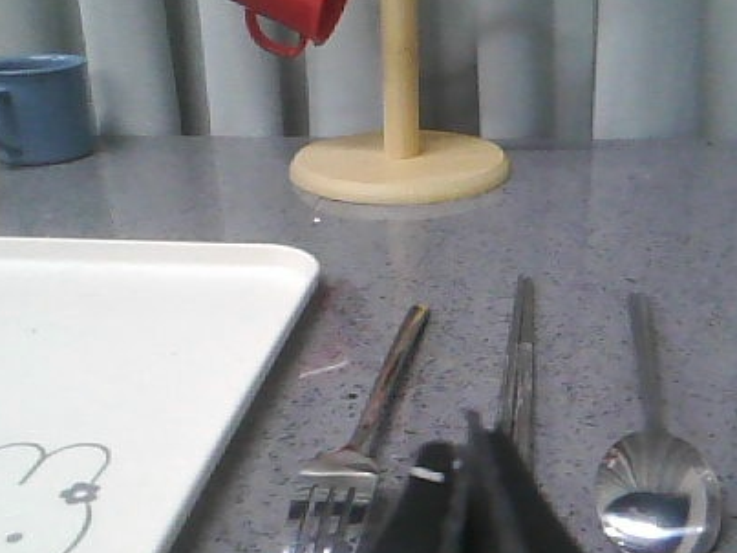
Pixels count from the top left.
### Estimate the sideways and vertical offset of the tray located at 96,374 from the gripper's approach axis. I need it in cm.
In gripper coordinates, pointing the fingers straight at the tray located at 96,374 calls for a shift of 14.3 centimetres left and 9.3 centimetres down.

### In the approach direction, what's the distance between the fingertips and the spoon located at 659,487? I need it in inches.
Estimated 5.2 inches.

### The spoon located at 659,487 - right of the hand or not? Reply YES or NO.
YES

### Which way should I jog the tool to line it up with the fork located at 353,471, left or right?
Left, as far as I can tell.

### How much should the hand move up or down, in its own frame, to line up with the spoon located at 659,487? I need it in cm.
The TCP, moving up or down in the tool frame to center on the spoon located at 659,487, needs to go 8.8 centimetres down.

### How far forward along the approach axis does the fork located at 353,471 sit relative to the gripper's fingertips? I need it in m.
0.141 metres or so.

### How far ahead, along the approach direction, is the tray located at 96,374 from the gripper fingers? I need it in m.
0.213 metres forward.

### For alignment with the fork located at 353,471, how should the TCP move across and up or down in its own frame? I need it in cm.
In the gripper's own frame, pointing the fingers straight at the fork located at 353,471 calls for a shift of 3.5 centimetres left and 8.9 centimetres down.

